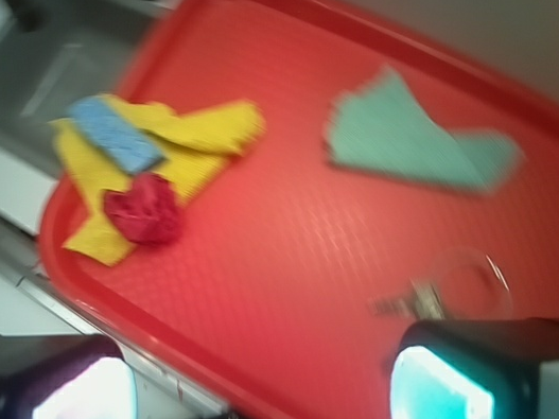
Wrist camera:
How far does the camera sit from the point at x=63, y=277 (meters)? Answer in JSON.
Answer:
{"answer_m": 0.232}
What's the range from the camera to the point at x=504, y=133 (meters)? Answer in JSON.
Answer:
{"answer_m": 0.284}
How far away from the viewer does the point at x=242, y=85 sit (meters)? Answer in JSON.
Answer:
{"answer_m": 0.285}
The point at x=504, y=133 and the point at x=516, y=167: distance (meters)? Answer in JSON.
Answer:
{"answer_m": 0.029}
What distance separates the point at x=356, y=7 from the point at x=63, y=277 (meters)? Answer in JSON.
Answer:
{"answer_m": 0.312}
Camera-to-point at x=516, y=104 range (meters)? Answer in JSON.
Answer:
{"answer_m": 0.282}
